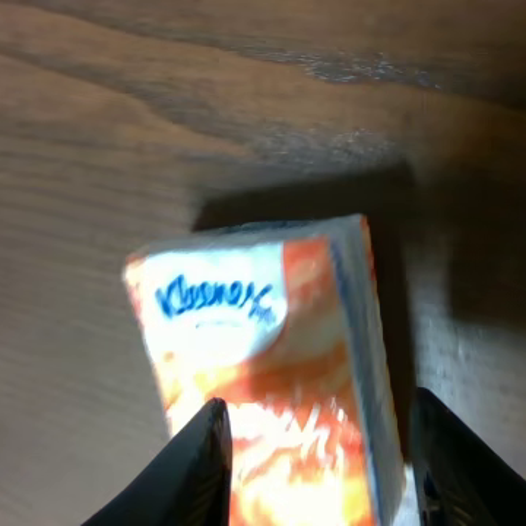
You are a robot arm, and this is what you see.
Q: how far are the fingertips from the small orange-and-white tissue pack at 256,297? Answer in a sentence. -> The Euclidean distance from the gripper fingertips to the small orange-and-white tissue pack at 256,297 is 1.2 in.
